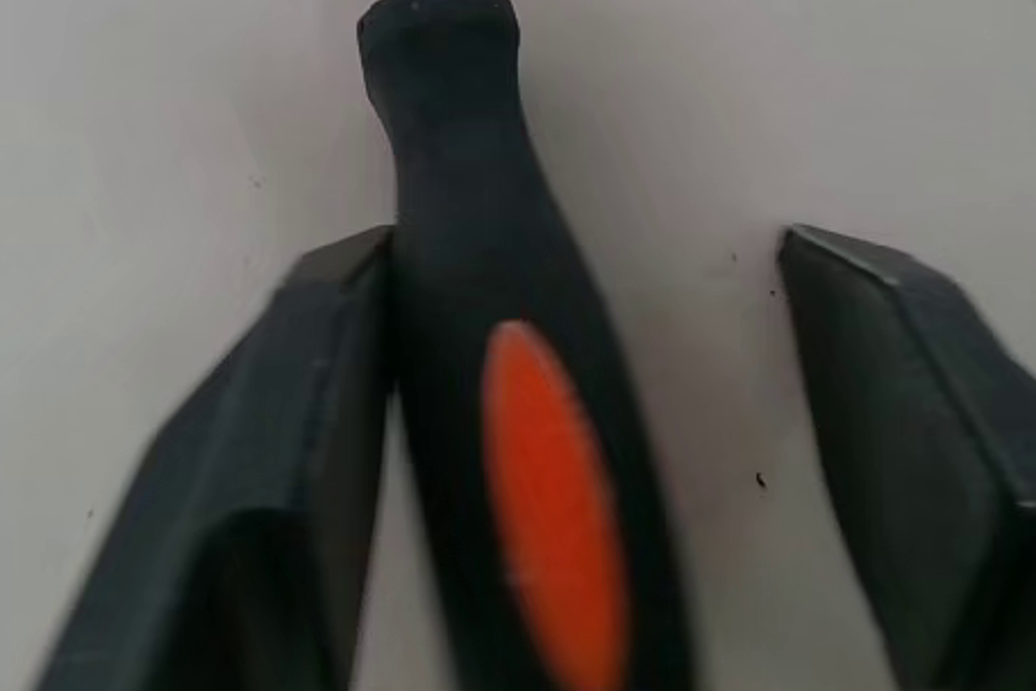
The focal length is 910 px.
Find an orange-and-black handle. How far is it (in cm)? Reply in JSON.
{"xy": [557, 573], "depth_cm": 7.1}
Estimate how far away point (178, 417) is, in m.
0.072
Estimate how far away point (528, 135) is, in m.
0.096
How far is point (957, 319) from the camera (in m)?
0.077
